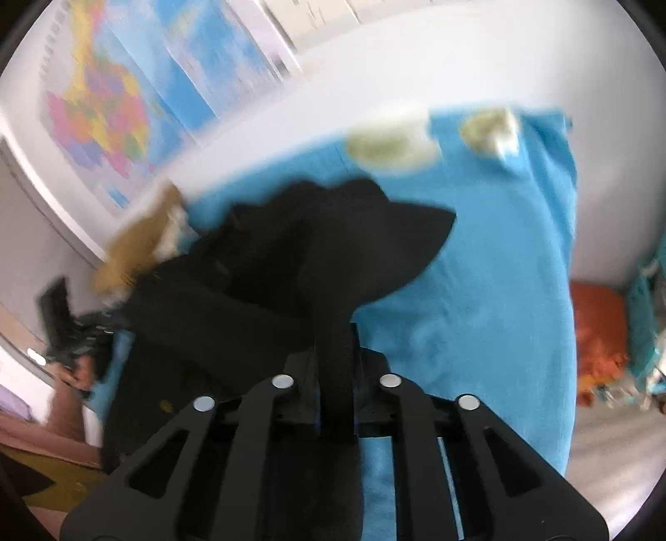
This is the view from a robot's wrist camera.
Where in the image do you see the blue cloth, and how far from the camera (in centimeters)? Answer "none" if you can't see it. (x=491, y=300), 14 cm
